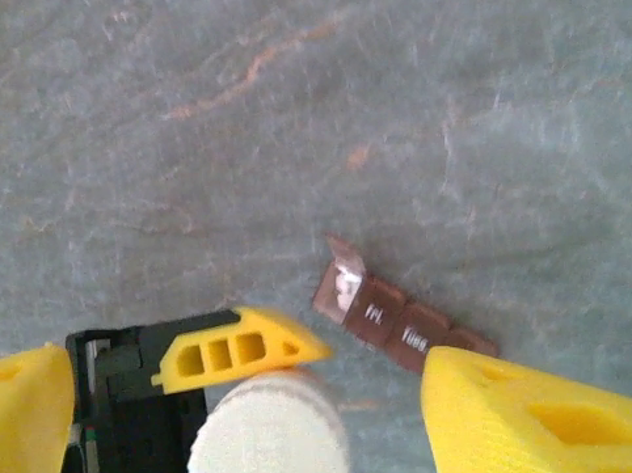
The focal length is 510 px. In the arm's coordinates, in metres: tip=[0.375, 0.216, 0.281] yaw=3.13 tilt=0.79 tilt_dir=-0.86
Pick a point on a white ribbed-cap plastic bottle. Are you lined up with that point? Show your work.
White ribbed-cap plastic bottle: pixel (274, 442)
Going straight down, the gripper lands at: (487, 275)
Gap right in the image: about -0.016 m
Gap up in the image: about -0.027 m
Image right, in the arm's axes = (cos(yaw), sin(yaw)) = (cos(3.13), sin(3.13)) = (-1.000, 0.012)
Image up, in the arm's axes = (-sin(yaw), cos(yaw)) = (-0.012, -1.000)
Move = gap right * image right + gap up * image up = -0.016 * (-1.000, 0.012) + (-0.027) * (-0.012, -1.000) = (0.016, 0.027) m
Target = tip + move = (0.375, 0.216) + (0.016, 0.027) = (0.391, 0.243) m
Distance to move = sqrt(0.016^2 + 0.027^2) = 0.031 m
Lined up (within 0.02 m)? 0.031 >= 0.02, so no
